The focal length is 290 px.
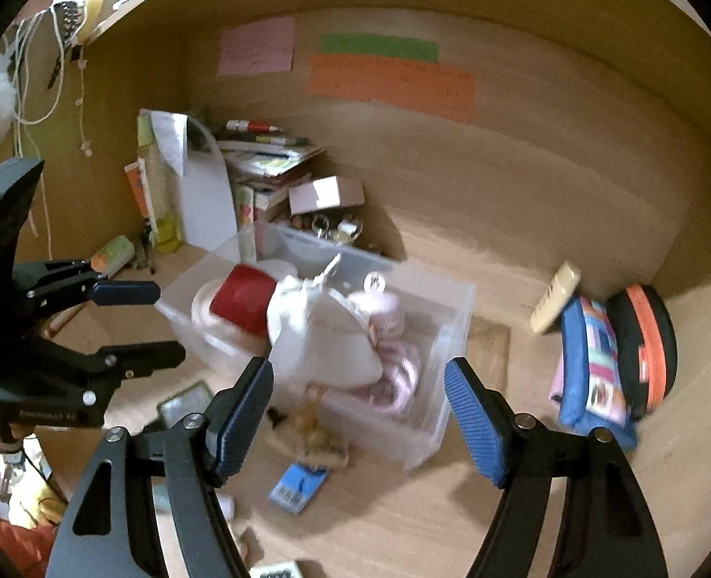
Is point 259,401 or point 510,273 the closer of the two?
point 259,401

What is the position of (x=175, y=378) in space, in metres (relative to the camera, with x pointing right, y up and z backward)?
(-0.180, -0.089, -0.243)

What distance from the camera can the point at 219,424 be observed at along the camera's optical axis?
2.84 inches

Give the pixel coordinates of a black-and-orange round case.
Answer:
(646, 349)

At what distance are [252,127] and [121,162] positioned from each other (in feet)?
0.750

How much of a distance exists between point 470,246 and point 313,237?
0.665 ft

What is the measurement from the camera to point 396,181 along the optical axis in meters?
0.354

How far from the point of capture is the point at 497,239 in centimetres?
33.8

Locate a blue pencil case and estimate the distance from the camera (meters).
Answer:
[594,367], 0.211 meters

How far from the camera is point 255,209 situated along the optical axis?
0.337 m

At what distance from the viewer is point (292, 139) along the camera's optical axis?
13.38 inches

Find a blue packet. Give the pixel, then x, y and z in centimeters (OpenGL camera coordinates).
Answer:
(298, 488), at (-4.3, -15.1, -18.2)

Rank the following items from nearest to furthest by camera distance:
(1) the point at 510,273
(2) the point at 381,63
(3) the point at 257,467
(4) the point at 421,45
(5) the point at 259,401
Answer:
(5) the point at 259,401
(3) the point at 257,467
(4) the point at 421,45
(2) the point at 381,63
(1) the point at 510,273

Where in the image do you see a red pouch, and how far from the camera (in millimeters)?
(244, 301), 221 millimeters

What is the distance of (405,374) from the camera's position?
0.245 metres

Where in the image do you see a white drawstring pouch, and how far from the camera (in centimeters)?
(320, 339), 19.3 centimeters

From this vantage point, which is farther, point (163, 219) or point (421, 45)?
point (163, 219)

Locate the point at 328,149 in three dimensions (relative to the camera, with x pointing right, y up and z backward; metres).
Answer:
(-0.038, 0.190, -0.365)

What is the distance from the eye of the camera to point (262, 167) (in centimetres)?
29.9

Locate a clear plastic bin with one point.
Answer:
(461,315)

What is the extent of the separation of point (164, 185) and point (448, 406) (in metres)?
0.440

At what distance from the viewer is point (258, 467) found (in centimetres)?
19.6

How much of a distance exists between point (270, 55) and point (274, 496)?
0.505 m
